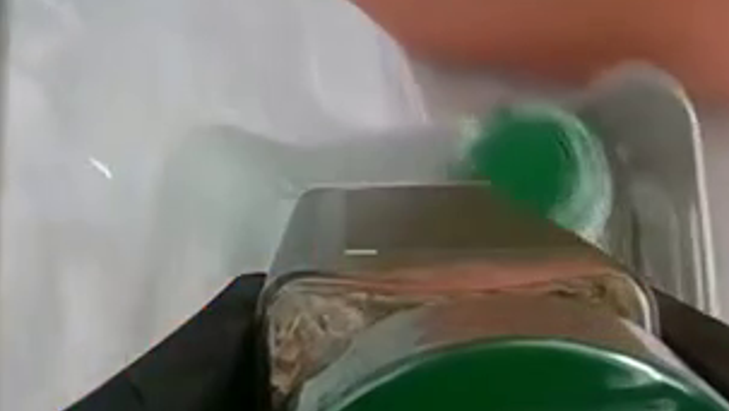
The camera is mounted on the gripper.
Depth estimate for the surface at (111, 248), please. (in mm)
414

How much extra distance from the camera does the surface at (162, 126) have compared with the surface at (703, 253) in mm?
204

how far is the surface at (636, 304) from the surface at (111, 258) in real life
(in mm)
368

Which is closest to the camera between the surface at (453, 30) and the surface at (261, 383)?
surface at (261, 383)

